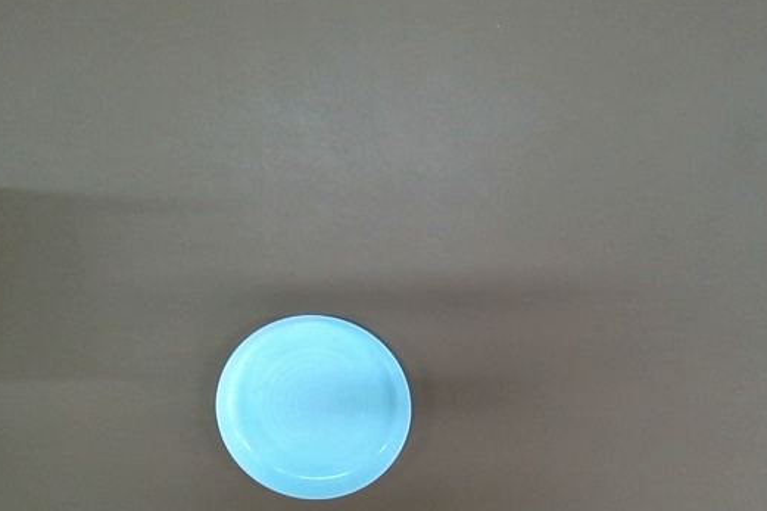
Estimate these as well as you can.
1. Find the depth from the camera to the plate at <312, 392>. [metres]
0.555 m, roughly.
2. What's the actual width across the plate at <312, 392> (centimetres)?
About 18.7 cm across.
